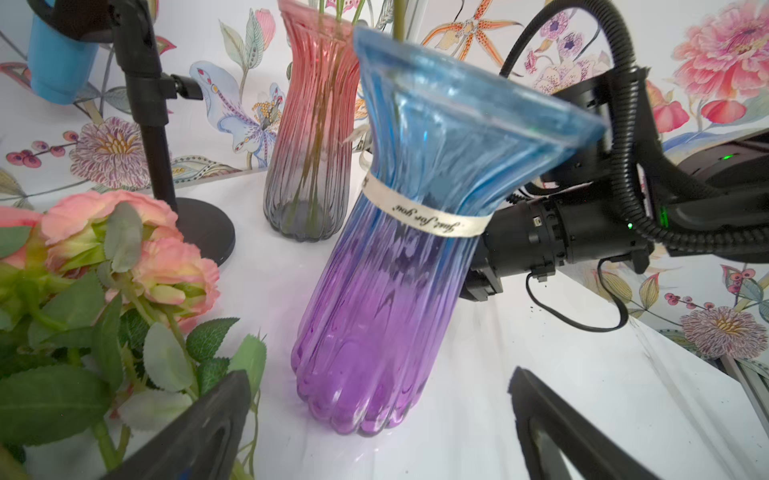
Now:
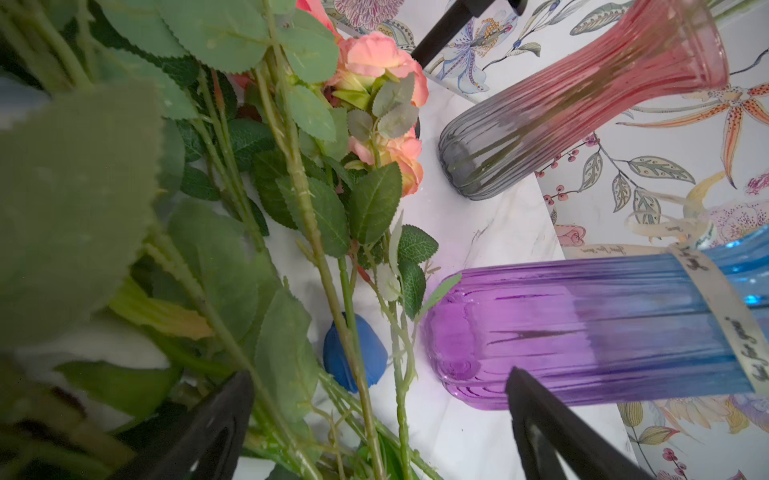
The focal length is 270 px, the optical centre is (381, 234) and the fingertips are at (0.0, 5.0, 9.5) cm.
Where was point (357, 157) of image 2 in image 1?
[121, 303]
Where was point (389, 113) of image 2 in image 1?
[119, 248]
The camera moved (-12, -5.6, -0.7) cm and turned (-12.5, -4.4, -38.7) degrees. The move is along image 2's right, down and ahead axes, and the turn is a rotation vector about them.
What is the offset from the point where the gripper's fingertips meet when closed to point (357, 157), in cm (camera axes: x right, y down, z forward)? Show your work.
Same point in image 1: (121, 303)
Lens distortion: small
With the camera's turn undone = (121, 303) rotated by (12.5, 4.4, 38.7) degrees = (181, 81)
Disparity in x = 181 - 357 = -176 px
Pixels from centre = 181 - 381 = -200 px
Depth = (focal length * move right - pixels from centre * move ahead) / disparity = (270 * (-12) - (-200) * (-0.7)) / (-176) = (-3240 - 140) / (-176) = -3380 / (-176) = 19.2 cm
Right of the camera: about -1.6 cm
Down from the camera: about -5.1 cm
From the fingertips = (right, down, depth) - fingertips = (-1.6, -5.1, 19.2) - (0.0, 5.0, 9.5) = (-1.6, -10.1, 9.7) cm
Would closing now pinch that exact spot? no
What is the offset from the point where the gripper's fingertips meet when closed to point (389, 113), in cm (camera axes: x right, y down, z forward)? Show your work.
Same point in image 1: (119, 248)
Lens distortion: small
With the camera's turn undone = (119, 248) rotated by (12.5, 4.4, 38.7) degrees = (204, 30)
Disparity in x = 204 - 389 = -185 px
Pixels from centre = 204 - 381 = -177 px
Depth = (focal length * move right - pixels from centre * move ahead) / disparity = (270 * (-12) - (-177) * (-0.7)) / (-185) = (-3240 - 123.9) / (-185) = -3363.9 / (-185) = 18.2 cm
Right of the camera: about 0.6 cm
Down from the camera: about -7.6 cm
From the fingertips = (right, down, depth) - fingertips = (0.6, -7.6, 18.2) - (0.0, 5.0, 9.5) = (0.6, -12.6, 8.7) cm
Would closing now pinch that exact spot? no
